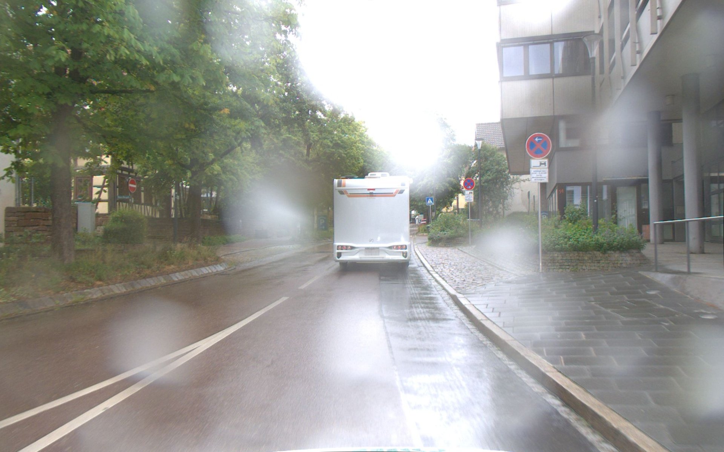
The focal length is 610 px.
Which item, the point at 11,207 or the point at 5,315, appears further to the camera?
the point at 11,207

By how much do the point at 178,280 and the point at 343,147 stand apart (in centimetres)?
2671

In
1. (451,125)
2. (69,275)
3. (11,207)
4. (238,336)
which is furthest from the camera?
(451,125)

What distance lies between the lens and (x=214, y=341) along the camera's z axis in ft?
24.1

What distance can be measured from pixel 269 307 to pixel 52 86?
647 cm

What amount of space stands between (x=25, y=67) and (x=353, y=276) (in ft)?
27.8

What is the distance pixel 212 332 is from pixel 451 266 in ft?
35.7

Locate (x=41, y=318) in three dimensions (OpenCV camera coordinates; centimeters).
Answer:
(-604, 169, 1127)

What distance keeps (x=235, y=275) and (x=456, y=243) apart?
1617 cm

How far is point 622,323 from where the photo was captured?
787 cm

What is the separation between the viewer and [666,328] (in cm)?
738

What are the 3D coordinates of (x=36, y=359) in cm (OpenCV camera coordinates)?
(-355, 140, 653)

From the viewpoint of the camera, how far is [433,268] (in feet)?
58.8

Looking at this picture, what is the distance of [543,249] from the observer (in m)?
15.3

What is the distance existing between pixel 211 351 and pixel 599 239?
1053 centimetres

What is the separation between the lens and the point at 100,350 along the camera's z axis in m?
6.97

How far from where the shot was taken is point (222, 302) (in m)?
11.0

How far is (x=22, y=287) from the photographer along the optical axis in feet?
36.6

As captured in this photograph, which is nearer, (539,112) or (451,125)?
(539,112)

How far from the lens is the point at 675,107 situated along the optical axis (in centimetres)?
2183

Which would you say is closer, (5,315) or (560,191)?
(5,315)

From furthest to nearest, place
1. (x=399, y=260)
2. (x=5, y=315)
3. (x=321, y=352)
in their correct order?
(x=399, y=260)
(x=5, y=315)
(x=321, y=352)

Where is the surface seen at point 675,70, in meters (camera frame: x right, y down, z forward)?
(8.61, -4.06, 17.03)
